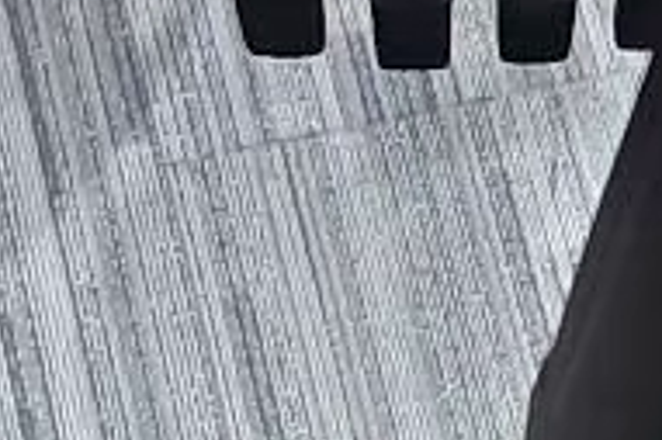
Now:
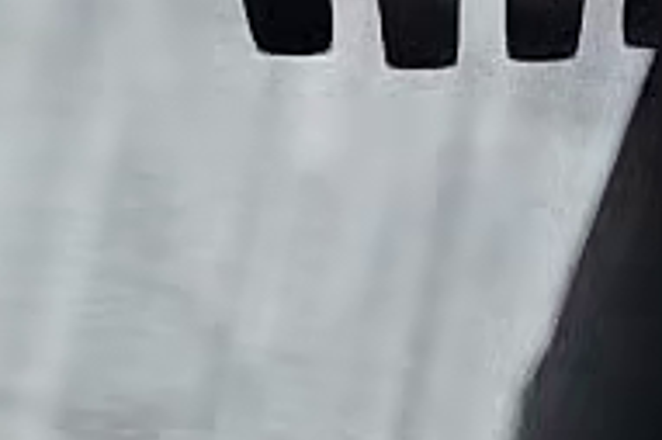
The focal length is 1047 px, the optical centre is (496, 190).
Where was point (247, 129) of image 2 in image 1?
[494, 225]
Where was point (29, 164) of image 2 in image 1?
[333, 336]
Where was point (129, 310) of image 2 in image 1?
[474, 420]
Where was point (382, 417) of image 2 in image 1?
out of view
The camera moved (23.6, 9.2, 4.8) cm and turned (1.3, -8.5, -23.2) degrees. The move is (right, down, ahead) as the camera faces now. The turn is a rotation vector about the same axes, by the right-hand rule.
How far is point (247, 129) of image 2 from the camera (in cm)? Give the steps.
Match in image 1: (494, 225)
Lens distortion: small
Corrected for the turn = (494, 225) rotated by (-1.3, 8.5, 23.2) degrees = (628, 276)
Disparity in x = 628 − 247 = 381 px
Pixels from centre = 628 − 496 = 132 px
Depth = (focal length × move right − pixels from centre × move ahead) / disparity = (1047 × 23.6 − 132 × 4.8) / 381 = (24709.2 − 633.6) / 381 = 24075.6 / 381 = 63.2 cm
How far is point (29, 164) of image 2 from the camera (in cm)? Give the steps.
Match in image 1: (333, 336)
Lens distortion: small
Corrected for the turn = (333, 336) rotated by (-1.3, 8.5, 23.2) degrees = (437, 313)
Disparity in x = 437 − 29 = 408 px
Pixels from centre = 437 − 496 = -59 px
Depth = (focal length × move right − pixels from centre × move ahead) / disparity = (1047 × 23.6 − (-59) × 4.8) / 408 = (24709.2 − (-283.2)) / 408 = 24992.4 / 408 = 61.3 cm
